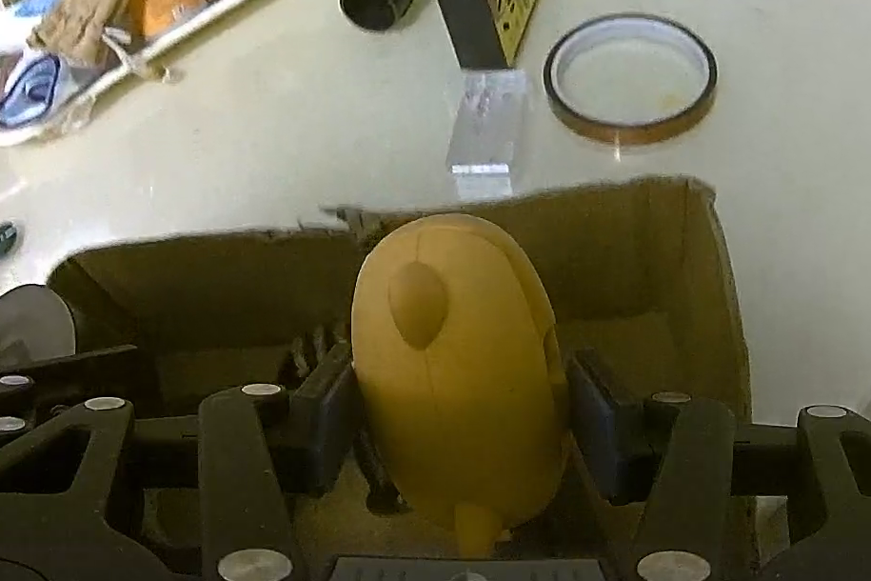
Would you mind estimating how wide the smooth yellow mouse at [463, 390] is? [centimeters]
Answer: approx. 3.5 cm
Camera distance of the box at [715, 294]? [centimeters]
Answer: approx. 18.4 cm
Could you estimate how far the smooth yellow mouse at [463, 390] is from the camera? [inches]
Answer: approx. 4.5 in
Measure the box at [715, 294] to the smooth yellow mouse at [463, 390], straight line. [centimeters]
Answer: approx. 9.8 cm
